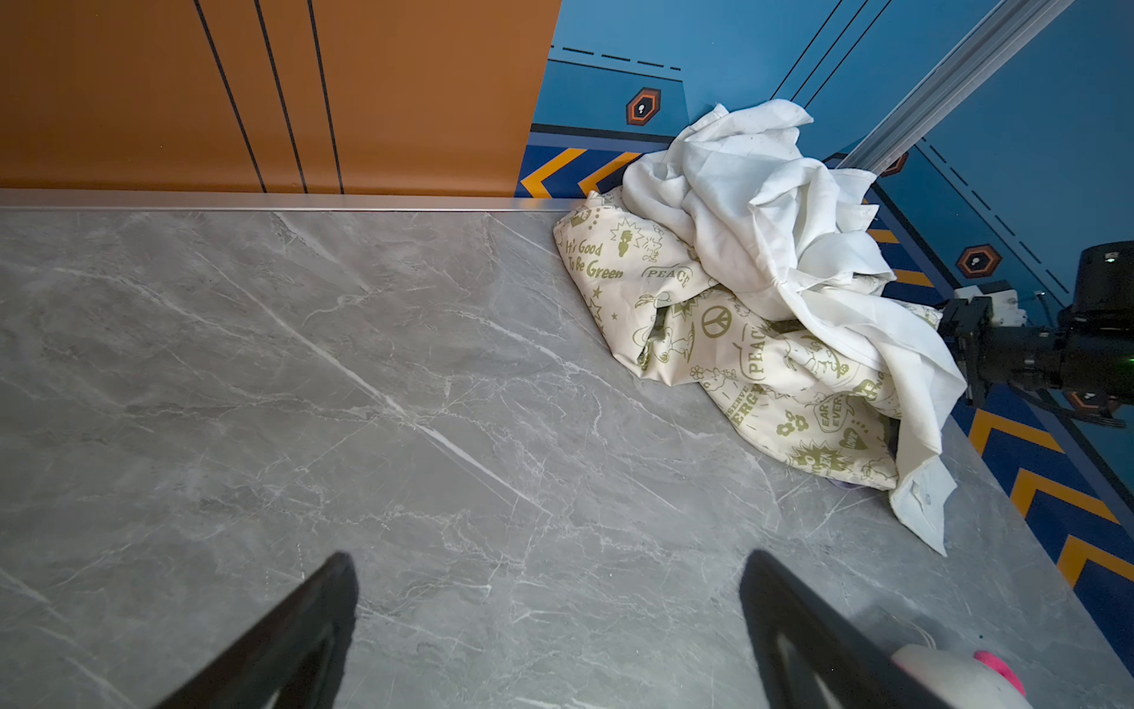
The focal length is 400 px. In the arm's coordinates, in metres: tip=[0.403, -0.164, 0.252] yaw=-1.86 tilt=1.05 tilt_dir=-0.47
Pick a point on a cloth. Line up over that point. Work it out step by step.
Cloth: pixel (750, 240)
Spot straight below the gripper: (454, 601)
Gap right in the picture ≈ 0.213 m
Gap up in the picture ≈ 0.253 m
Picture right, in the arm's axes = (cos(yaw), sin(yaw)) = (cos(-1.86), sin(-1.86)) = (-0.285, -0.958)
Picture up, in the arm's axes = (-sin(yaw), cos(yaw)) = (0.958, -0.285)
Move = gap right × picture right + gap up × picture up = 0.213 × (-0.285, -0.958) + 0.253 × (0.958, -0.285) = (0.182, -0.276) m
Target = tip + move = (0.403, -0.164) + (0.182, -0.276) = (0.585, -0.440) m
Length of the move = √(0.182² + (-0.276)²) = 0.331 m
Lined up to begin with (within 0.02 m)? 0.331 ≥ 0.02, so no
